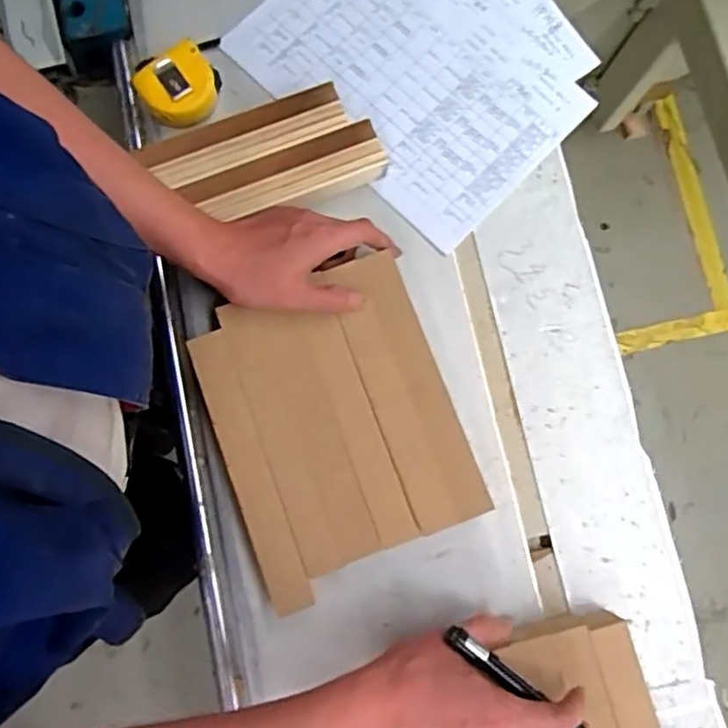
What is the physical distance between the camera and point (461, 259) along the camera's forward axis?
607 millimetres

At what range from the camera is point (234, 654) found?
0.563 metres

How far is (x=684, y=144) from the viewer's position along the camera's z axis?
1.547 metres

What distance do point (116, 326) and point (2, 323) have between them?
0.197 ft

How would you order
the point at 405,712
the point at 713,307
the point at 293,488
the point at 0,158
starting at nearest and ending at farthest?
the point at 0,158 < the point at 405,712 < the point at 293,488 < the point at 713,307

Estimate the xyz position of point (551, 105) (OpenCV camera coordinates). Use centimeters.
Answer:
(17.7, -24.3, 63.1)

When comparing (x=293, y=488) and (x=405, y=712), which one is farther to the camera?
(x=293, y=488)

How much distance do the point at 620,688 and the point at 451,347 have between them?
292 mm

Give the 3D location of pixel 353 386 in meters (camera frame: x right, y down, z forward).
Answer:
(-0.008, 0.018, 0.549)

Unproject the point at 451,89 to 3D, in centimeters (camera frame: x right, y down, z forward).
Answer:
(8.3, -26.0, 63.3)

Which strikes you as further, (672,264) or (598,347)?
(672,264)

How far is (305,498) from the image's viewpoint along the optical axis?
0.533 metres

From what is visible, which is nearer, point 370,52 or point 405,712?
point 405,712

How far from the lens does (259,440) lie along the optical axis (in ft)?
1.767

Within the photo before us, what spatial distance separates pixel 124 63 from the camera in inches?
25.07

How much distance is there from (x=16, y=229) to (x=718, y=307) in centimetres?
153.7

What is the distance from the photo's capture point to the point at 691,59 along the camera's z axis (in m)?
1.047

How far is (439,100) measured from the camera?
63.1 centimetres

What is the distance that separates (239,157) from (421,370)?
0.248 metres

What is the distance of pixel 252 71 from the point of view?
2.058 feet

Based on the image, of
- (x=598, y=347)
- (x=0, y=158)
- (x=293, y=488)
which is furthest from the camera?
(x=598, y=347)

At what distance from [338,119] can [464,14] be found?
179mm

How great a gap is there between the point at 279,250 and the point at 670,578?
41.8cm
